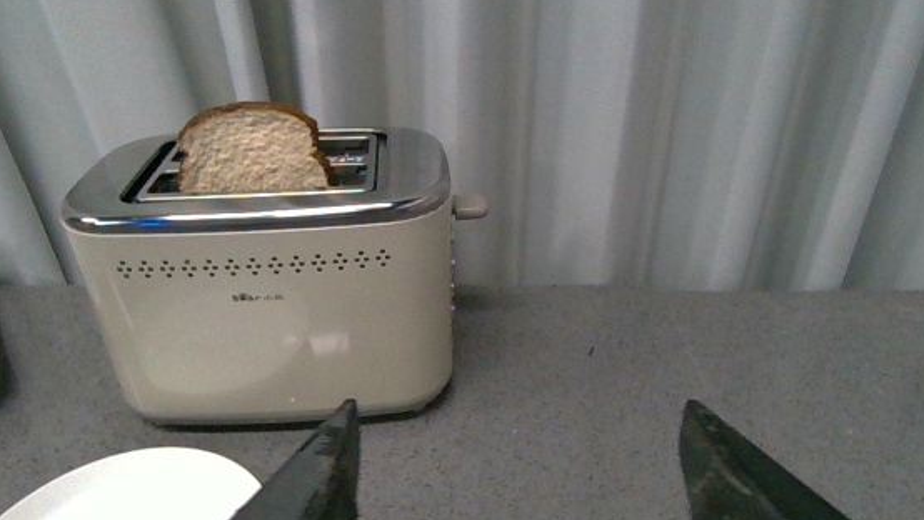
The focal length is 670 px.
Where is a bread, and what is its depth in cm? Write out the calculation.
Pixel: (246, 147)
Edge pixels: (179, 147), (317, 147)
Size in pixels = 317 − 179 = 138 px
Real size ≈ 9.0 cm
Depth = focal length × real size ÷ size in pixels = 670 × 9.0 ÷ 138 = 43.7 cm
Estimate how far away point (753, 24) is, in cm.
55.1
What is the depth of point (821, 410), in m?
0.51
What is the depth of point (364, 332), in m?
0.45
